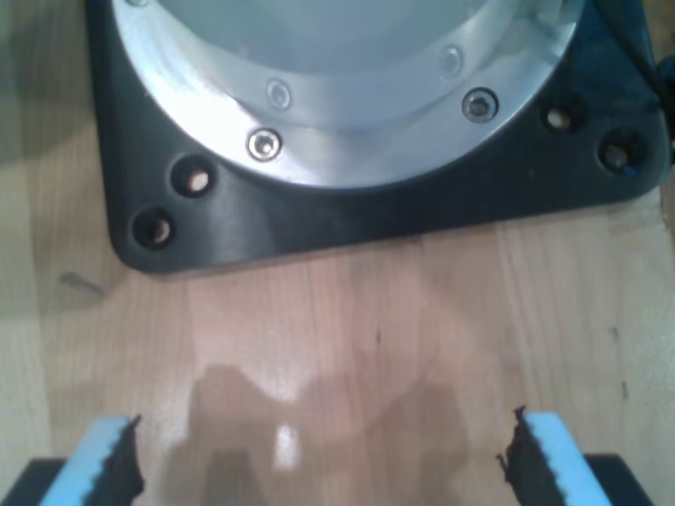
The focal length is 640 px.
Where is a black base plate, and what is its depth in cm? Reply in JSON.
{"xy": [535, 169], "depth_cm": 16.2}
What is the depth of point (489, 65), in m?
0.119
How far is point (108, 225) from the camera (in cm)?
17.6
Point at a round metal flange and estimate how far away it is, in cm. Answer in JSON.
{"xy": [360, 84], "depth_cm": 10.9}
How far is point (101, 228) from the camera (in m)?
0.179
